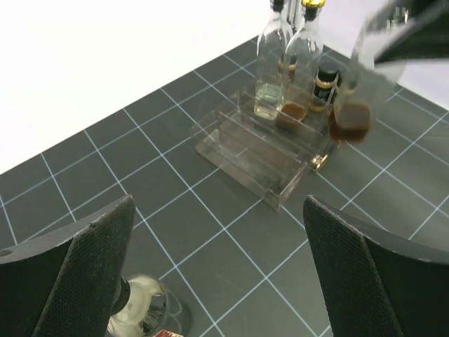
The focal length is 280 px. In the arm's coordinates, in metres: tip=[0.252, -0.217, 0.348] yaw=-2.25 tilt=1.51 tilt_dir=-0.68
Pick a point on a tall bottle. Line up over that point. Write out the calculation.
Tall bottle: at (304, 47)
Spot straight below the gripper: (237, 311)
Error right in the picture ≈ 0.134 m
Error up in the picture ≈ 0.361 m
Picture right, in the arm's axes = (cos(yaw), sin(yaw)) = (cos(-2.25), sin(-2.25)) = (-0.628, -0.778)
Picture up, in the arm's axes = (-sin(yaw), cos(yaw)) = (0.778, -0.628)
Move = error right × picture right + error up × picture up = 0.134 × (-0.628, -0.778) + 0.361 × (0.778, -0.628) = (0.197, -0.331) m
Target = tip + move = (0.252, -0.217) + (0.197, -0.331) = (0.449, -0.548) m
Length of the move = √(0.197² + (-0.331)²) = 0.385 m
Lined up to begin with (within 0.02 m)? 0.385 ≥ 0.02, so no
